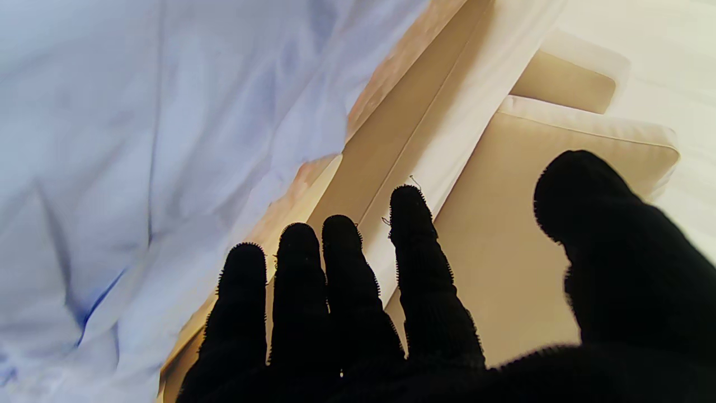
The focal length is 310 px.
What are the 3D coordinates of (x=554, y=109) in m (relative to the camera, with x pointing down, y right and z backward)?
(-0.122, 0.258, -0.406)

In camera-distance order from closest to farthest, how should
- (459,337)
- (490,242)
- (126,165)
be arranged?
(459,337) → (126,165) → (490,242)

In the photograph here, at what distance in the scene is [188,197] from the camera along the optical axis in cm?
21.9

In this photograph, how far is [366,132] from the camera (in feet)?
1.39

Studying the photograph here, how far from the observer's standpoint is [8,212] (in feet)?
0.45

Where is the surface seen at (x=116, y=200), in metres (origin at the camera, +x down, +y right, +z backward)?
(0.000, -0.143, -0.177)

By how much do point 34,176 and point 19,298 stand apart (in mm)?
79

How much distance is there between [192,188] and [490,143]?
0.35 metres

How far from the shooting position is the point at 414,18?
34.5 cm

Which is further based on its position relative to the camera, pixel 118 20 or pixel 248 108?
pixel 248 108

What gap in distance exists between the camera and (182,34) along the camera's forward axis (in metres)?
0.15

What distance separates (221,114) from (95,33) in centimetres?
7.9

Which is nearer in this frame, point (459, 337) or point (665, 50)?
point (459, 337)

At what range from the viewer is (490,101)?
0.42 m

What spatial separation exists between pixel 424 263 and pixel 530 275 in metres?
0.30

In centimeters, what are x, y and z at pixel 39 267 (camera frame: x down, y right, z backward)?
(3.6, -17.4, -16.2)

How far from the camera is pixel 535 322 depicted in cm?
32.8

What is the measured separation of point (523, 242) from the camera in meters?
0.35

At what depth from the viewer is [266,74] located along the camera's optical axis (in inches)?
8.11

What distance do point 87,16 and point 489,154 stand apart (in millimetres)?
391

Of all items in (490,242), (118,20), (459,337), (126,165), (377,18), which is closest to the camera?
(459,337)

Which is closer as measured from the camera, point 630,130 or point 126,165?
point 126,165

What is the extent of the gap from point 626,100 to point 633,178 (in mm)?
115
